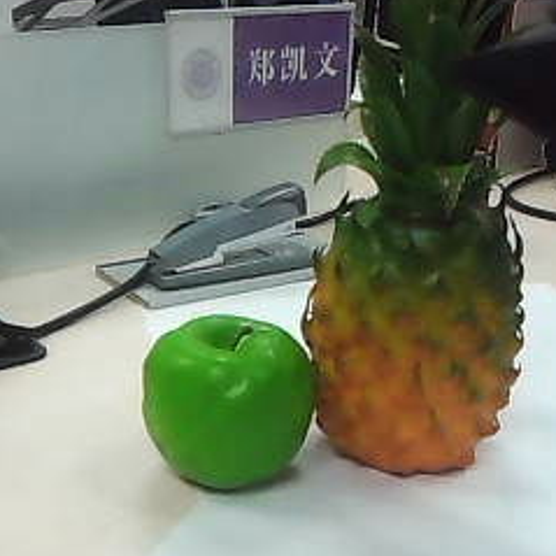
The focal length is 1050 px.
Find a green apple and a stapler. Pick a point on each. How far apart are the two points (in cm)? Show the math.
Green apple: at (229, 382), depth ≈ 45.0 cm
Stapler: at (240, 245), depth ≈ 74.1 cm
Offset in the image plane ≈ 10.1 cm
Depth offset = 74.1 - 45.0 = 29.1 cm
Straight-line distance = sqrt(offset in the image plane^2 + depth offset^2) = sqrt(10.1^2 + 29.1^2) = 30.8 cm
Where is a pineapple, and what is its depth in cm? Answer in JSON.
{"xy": [415, 301], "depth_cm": 44.9}
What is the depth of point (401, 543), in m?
0.44
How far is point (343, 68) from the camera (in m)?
0.86
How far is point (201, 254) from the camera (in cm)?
72.8
